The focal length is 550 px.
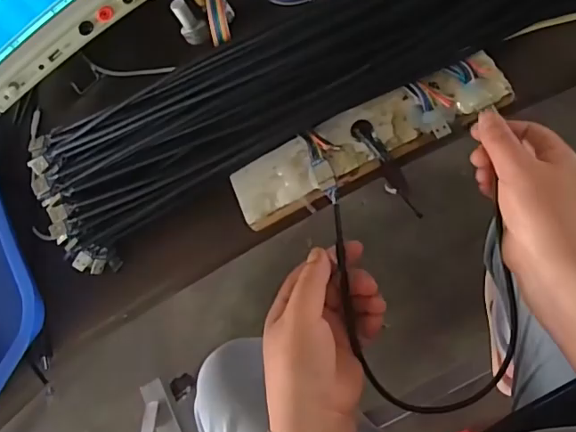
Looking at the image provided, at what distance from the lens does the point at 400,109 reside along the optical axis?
413 mm

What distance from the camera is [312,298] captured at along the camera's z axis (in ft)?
1.209

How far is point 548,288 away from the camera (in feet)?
1.079

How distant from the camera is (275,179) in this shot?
0.432m

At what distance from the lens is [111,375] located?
1.285 metres

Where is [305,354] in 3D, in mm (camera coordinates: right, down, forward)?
(11, 90, 351)

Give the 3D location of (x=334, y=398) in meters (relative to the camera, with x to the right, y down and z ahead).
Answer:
(0.030, 0.121, 0.351)

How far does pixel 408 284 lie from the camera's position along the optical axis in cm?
108.1

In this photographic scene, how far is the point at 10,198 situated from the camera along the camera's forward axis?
0.555 meters

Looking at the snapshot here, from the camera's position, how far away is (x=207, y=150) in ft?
1.432

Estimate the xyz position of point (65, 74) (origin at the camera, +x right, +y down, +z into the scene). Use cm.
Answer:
(-25.4, -16.5, 57.3)

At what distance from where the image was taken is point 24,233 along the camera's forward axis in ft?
1.719
